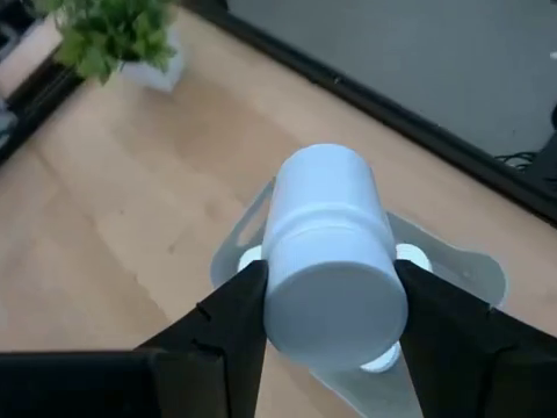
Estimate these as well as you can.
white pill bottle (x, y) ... (327,251)
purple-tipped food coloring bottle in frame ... no
